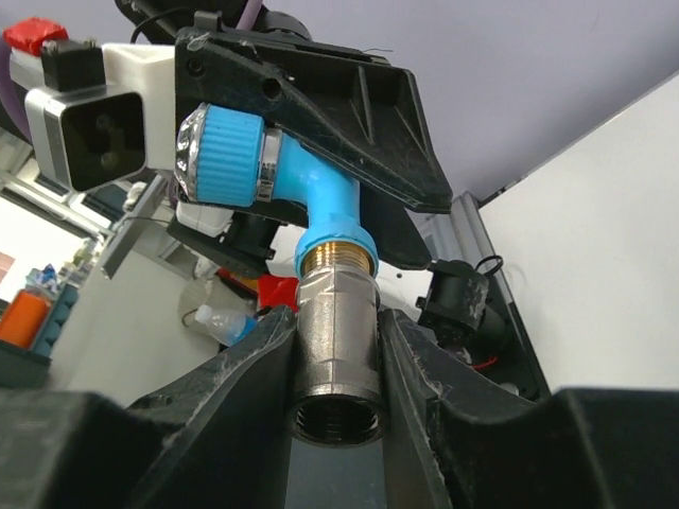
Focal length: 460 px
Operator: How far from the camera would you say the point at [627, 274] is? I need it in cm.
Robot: 52.0
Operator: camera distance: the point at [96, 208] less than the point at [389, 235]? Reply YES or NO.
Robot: NO
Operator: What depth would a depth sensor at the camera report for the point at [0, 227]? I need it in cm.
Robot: 237.8
